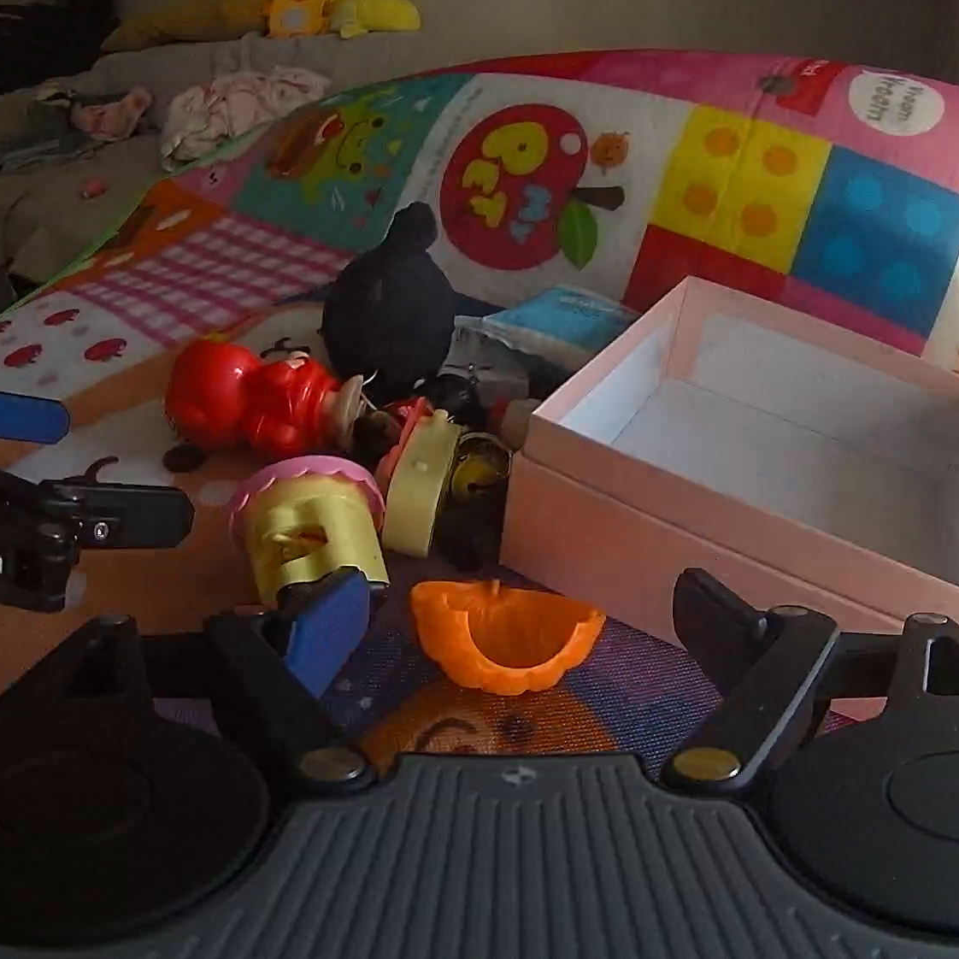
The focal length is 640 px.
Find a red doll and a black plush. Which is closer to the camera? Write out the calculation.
Red doll: pixel (227, 398), depth ~ 25.6 cm
Black plush: pixel (389, 309), depth ~ 29.8 cm
Compare the depths: 25.6 < 29.8
Closer: red doll
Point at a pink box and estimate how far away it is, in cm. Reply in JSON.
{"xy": [750, 440], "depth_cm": 33.1}
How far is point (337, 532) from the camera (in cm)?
18.1
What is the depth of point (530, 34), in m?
1.188
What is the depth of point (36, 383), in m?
0.307
